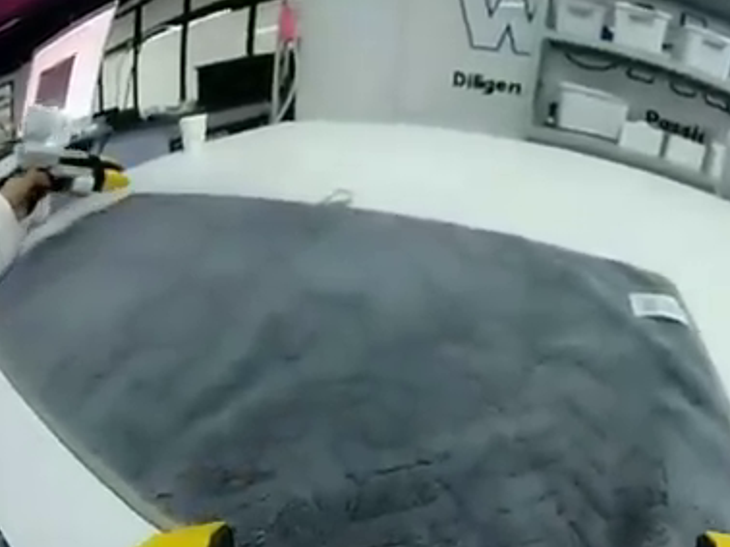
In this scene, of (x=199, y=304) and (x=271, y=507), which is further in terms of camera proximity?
(x=199, y=304)

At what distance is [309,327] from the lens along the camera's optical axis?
0.784 feet

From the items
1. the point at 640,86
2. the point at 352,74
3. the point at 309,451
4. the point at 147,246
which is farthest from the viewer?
the point at 352,74

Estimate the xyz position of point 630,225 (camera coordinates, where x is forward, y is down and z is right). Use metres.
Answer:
(0.443, -0.076, 0.332)

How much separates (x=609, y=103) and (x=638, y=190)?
167.5cm

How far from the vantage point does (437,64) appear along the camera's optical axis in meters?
2.568

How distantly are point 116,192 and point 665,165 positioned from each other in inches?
94.41

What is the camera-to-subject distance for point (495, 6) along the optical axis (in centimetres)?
224.0

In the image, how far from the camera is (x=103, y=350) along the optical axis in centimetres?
22.6

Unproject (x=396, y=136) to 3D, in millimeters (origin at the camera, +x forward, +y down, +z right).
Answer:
(942, -330, 64)

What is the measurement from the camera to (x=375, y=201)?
1.494 feet

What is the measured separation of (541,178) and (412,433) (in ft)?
1.890

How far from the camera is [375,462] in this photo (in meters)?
0.152

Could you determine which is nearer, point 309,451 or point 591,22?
point 309,451

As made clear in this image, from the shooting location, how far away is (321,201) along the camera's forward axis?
0.462 metres

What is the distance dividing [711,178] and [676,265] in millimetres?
2165

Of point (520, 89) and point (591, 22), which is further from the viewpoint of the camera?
point (520, 89)

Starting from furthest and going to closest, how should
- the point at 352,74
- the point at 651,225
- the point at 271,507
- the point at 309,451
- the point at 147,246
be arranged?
the point at 352,74 → the point at 651,225 → the point at 147,246 → the point at 309,451 → the point at 271,507

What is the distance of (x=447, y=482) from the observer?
0.461 feet

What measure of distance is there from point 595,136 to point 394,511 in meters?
2.435

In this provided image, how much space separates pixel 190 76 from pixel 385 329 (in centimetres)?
500.3

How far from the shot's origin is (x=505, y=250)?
0.336m

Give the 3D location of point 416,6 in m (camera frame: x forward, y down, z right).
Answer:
(2.425, -1.894, 0.234)
